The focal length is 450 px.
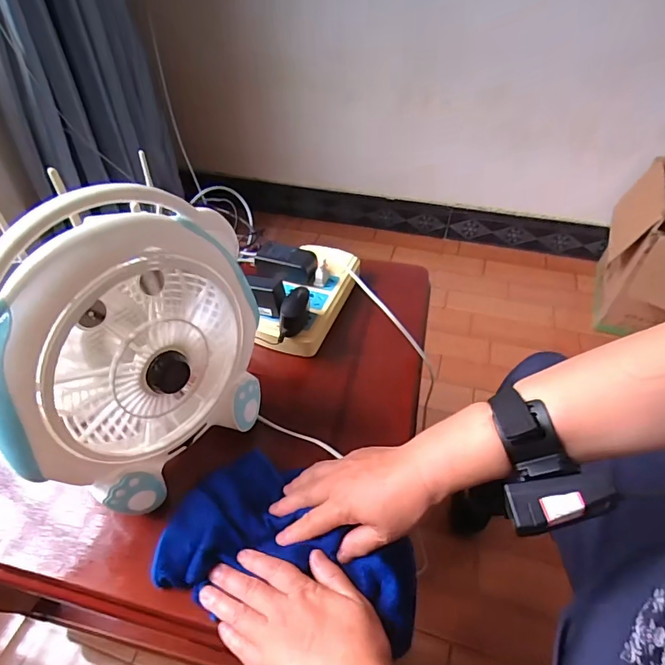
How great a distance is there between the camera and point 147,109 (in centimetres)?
140.2

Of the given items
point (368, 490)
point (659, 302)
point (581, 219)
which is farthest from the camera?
point (581, 219)

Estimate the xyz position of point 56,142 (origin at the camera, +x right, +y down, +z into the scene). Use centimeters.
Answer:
(-72.2, -49.4, 114.6)

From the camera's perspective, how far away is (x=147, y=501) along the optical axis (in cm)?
40.6

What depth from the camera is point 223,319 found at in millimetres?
415

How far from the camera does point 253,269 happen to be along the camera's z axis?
0.66m

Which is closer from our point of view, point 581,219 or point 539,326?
point 539,326

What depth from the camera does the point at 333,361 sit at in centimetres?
59.3

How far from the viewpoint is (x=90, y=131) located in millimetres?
1171

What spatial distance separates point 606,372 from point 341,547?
0.25 meters

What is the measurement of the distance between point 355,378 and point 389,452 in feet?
0.62

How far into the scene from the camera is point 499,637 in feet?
2.58

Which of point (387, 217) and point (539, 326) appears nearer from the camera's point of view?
point (539, 326)

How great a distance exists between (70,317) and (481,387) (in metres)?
1.07

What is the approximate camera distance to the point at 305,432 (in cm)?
48.8

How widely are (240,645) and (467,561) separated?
68.0cm

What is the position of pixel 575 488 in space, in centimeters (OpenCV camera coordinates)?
(16.5, 10.7, 31.0)

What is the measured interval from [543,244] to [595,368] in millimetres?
1473

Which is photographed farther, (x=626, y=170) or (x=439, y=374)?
(x=626, y=170)

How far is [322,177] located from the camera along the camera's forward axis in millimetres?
1617

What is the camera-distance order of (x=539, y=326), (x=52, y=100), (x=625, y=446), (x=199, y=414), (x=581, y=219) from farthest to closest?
(x=581, y=219), (x=539, y=326), (x=52, y=100), (x=199, y=414), (x=625, y=446)

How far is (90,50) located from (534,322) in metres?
1.43

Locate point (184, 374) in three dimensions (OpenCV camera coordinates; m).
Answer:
(-0.127, 0.036, 0.372)
